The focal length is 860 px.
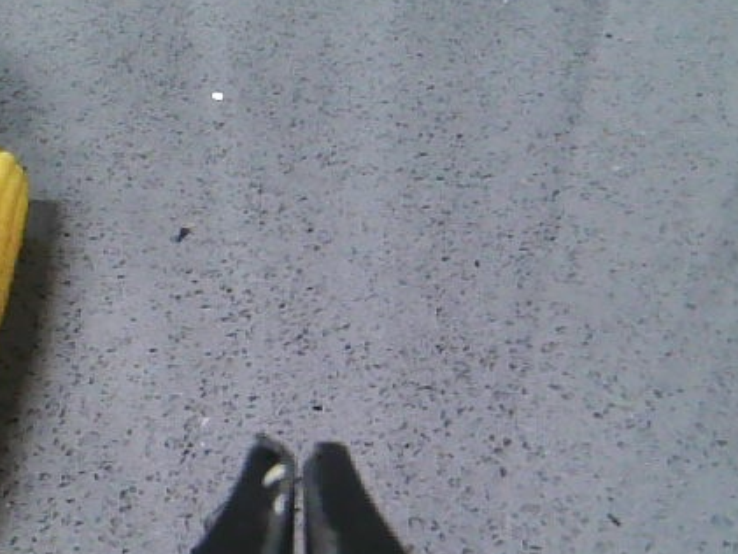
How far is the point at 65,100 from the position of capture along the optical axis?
0.39 metres

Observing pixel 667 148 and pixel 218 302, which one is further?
pixel 667 148

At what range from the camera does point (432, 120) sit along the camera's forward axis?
38.6cm

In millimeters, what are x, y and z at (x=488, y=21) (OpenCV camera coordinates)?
(61, -132, 450)

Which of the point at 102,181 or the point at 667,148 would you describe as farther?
the point at 667,148

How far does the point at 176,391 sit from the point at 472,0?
0.29 meters

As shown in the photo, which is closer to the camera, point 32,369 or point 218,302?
point 32,369

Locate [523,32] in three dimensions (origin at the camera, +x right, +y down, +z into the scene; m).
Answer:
(0.078, -0.124, 0.443)

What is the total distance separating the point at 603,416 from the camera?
0.27m

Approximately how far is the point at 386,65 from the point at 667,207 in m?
0.15

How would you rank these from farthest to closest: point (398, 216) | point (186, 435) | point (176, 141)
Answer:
point (176, 141) > point (398, 216) > point (186, 435)

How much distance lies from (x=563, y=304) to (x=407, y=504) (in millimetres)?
98

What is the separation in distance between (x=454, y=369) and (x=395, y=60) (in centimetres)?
19.5

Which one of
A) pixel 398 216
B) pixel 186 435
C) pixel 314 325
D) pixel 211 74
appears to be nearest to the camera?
pixel 186 435

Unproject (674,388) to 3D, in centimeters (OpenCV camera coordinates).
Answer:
(9.5, 3.5, 28.0)

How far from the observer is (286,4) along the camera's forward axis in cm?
46.3

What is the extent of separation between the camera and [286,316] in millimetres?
298

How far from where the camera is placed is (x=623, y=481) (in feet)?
0.84

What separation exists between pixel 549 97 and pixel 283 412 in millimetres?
212

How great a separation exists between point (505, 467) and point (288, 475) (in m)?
0.17

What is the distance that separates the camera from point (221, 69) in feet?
1.36

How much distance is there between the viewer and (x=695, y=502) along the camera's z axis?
9.89 inches

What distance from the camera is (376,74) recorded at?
412 mm
